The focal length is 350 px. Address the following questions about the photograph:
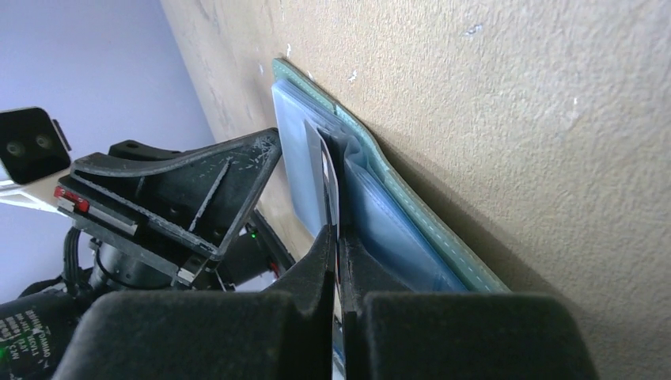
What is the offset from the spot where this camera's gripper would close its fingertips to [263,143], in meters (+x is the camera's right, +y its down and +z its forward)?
(-0.044, -0.045, 0.050)

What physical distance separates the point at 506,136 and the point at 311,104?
9.4 cm

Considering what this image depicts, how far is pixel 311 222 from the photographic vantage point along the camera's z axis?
201 millimetres

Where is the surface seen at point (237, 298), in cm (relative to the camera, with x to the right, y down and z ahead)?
(-1.1, 1.0, 3.5)

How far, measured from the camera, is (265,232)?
461mm

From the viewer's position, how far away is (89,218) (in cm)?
19.8

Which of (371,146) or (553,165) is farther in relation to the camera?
(371,146)

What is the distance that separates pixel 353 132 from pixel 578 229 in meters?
0.081

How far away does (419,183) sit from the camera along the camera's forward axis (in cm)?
11.1

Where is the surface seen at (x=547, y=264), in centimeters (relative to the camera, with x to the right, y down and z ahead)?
(4.8, 1.6, 7.9)

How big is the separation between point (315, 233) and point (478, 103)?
0.453ft

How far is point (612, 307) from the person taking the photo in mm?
70

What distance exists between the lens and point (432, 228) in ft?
0.328

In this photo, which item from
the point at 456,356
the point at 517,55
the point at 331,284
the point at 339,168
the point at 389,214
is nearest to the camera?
the point at 456,356

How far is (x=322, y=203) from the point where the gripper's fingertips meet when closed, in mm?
27

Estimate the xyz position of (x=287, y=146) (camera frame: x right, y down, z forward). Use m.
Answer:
(-0.029, -0.027, 0.186)

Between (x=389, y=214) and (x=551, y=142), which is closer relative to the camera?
(x=551, y=142)

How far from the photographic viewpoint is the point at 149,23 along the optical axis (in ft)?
1.773

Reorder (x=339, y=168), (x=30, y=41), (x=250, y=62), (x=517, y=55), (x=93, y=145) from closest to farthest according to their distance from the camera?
(x=517, y=55) < (x=339, y=168) < (x=250, y=62) < (x=30, y=41) < (x=93, y=145)

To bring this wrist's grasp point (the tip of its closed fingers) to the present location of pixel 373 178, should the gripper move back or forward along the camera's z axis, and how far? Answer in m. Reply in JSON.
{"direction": "back", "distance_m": 0.029}

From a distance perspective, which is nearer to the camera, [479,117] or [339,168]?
[479,117]

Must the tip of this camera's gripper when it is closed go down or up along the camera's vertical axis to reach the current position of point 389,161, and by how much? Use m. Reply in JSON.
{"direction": "up", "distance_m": 0.027}

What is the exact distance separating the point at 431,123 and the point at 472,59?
2.3 cm

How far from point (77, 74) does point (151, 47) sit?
0.116m

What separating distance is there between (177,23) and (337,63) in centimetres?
40.6

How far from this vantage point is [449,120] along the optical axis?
8.8cm

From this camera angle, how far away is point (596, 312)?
7.3cm
